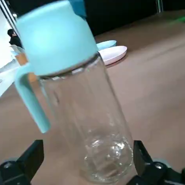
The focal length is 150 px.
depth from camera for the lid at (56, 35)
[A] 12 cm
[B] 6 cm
A
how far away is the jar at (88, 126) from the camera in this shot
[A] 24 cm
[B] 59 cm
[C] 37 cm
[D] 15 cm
D
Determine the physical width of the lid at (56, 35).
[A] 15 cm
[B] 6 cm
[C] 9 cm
B
